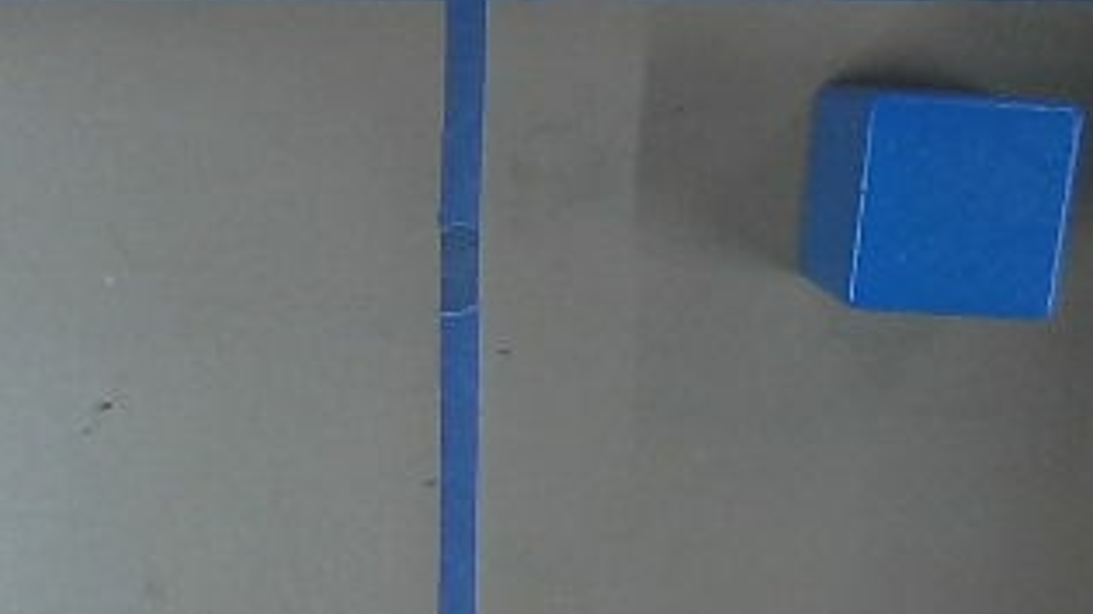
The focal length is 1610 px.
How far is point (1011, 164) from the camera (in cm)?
36.8
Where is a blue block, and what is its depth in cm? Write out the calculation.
Position in the image: (938, 199)
Edge pixels: (807, 191), (1066, 215)
Apparent size = sqrt((1066 - 807)**2 + (215 - 191)**2) = 260 px
Physical size ~ 6.3 cm
Distance = focal length * physical size / apparent size = 1610 * 6.3 / 260 = 39.0 cm
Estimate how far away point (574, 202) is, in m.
0.42
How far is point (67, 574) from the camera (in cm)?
44.0
